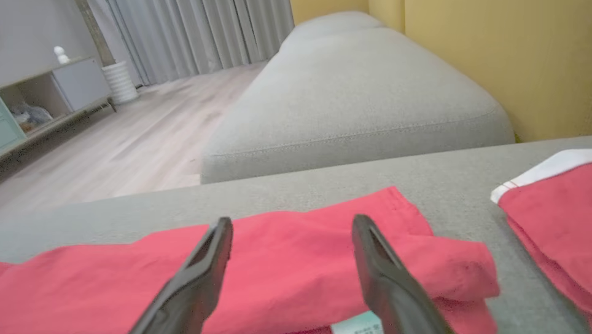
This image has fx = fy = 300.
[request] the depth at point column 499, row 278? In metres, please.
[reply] 0.17
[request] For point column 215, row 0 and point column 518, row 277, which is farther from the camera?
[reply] point column 215, row 0
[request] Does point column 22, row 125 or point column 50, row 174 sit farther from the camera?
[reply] point column 22, row 125
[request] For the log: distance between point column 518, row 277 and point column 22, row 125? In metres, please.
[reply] 2.79
